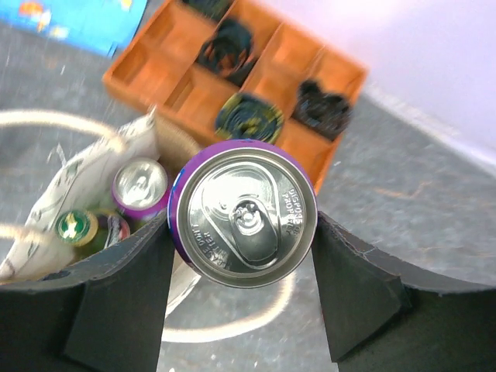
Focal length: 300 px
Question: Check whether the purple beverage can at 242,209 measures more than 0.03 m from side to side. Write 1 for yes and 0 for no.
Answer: 1

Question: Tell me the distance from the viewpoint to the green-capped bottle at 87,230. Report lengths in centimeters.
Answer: 23.5 cm

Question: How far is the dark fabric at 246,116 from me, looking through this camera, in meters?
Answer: 0.454 m

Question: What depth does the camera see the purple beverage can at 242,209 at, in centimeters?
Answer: 11.9 cm

